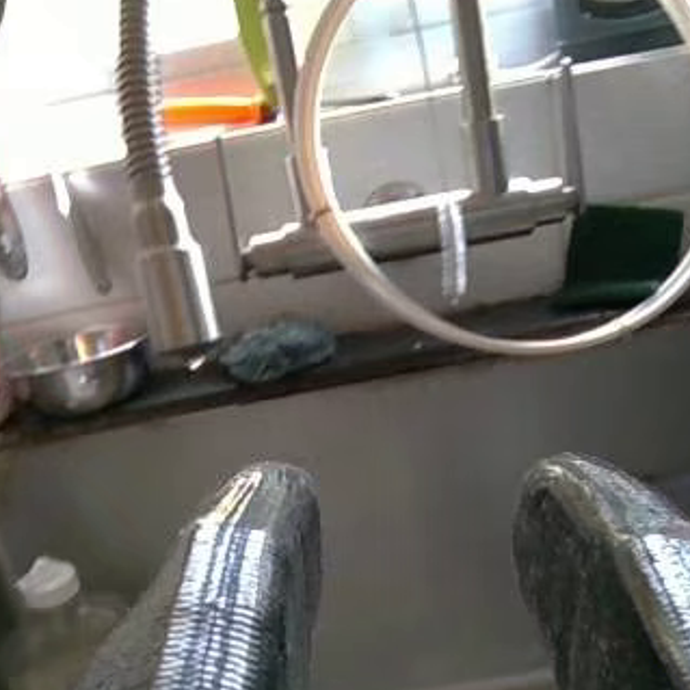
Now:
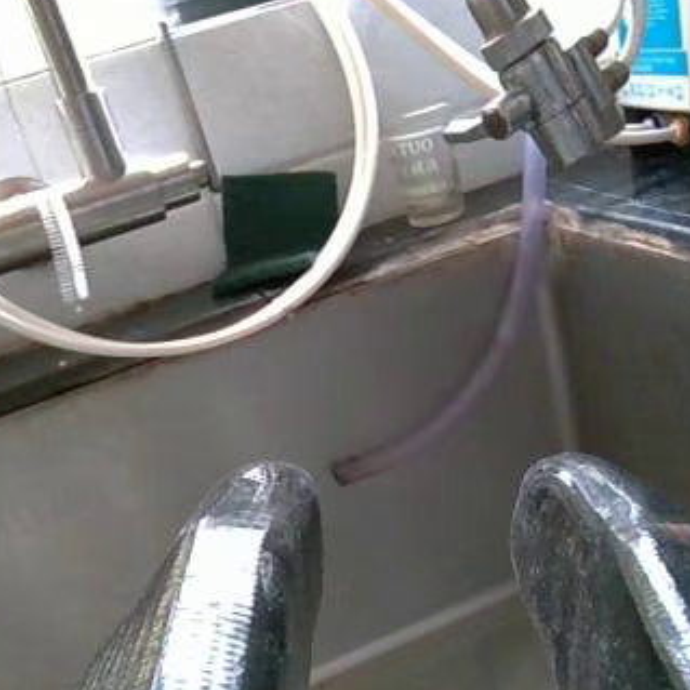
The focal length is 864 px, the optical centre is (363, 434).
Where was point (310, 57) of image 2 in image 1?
[680, 104]
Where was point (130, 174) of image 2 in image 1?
[511, 191]
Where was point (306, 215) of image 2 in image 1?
[650, 247]
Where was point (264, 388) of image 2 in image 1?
[587, 397]
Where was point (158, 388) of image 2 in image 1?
[495, 381]
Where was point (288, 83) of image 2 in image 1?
[656, 126]
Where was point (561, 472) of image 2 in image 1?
on the gripper
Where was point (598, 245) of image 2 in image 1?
out of view
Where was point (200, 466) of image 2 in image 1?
[514, 456]
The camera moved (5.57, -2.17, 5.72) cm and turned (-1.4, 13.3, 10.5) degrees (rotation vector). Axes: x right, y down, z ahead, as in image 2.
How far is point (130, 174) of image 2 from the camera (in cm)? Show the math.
In image 1: (511, 191)
Lens distortion: small
With the camera's turn undone = (511, 191) rotated by (1.4, -13.3, -10.5) degrees = (262, 165)
Parallax in x = 262 - 130 = 132 px
Pixels from centre = 262 - 363 = -101 px
Depth = (focal length · move right - pixels from centre · move ahead) / parallax = (864 · 5.57 - (-101) · 5.72) / 132 = (4812.48 - (-577.72)) / 132 = 5390.2 / 132 = 40.8 cm
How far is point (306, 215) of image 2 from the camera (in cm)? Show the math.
In image 1: (650, 247)
Lens distortion: small
With the camera's turn undone = (650, 247) rotated by (1.4, -13.3, -10.5) degrees = (403, 204)
Parallax in x = 403 - 306 = 97 px
Pixels from centre = 403 - 363 = 40 px
Depth = (focal length · move right - pixels from centre · move ahead) / parallax = (864 · 5.57 - 40 · 5.72) / 97 = (4812.48 - 228.8) / 97 = 4583.68 / 97 = 47.3 cm
